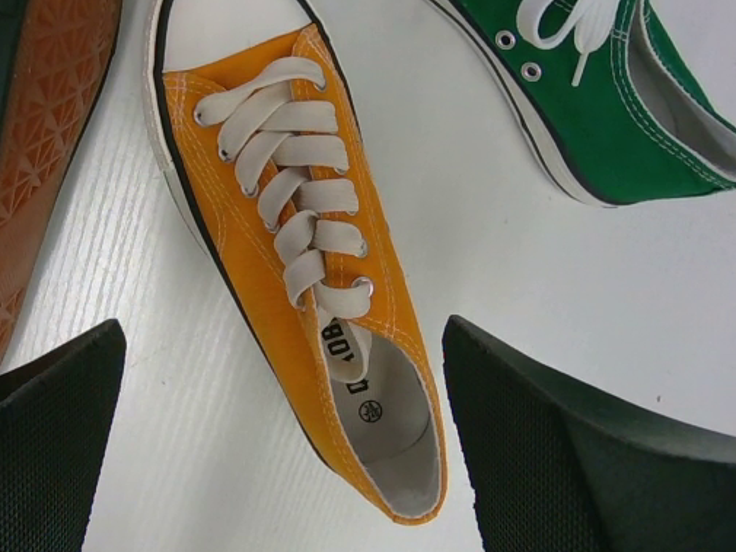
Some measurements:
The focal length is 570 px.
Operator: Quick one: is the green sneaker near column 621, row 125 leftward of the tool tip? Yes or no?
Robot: No.
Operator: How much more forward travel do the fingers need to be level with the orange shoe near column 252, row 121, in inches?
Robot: 3.9 in.
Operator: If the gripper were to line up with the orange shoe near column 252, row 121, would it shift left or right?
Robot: Left.
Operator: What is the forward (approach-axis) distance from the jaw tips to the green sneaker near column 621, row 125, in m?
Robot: 0.113 m.
